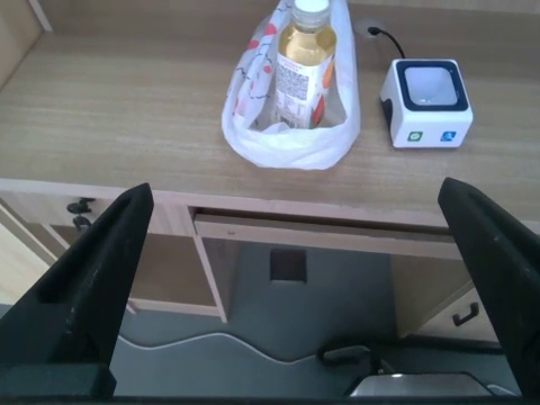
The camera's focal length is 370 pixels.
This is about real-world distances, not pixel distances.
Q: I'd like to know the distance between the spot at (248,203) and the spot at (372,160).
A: 18.2 cm
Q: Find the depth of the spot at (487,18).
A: 72.6 cm
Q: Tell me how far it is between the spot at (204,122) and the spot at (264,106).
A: 9.6 cm
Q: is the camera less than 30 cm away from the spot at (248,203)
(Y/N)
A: N
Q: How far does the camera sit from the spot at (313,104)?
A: 47.6 cm
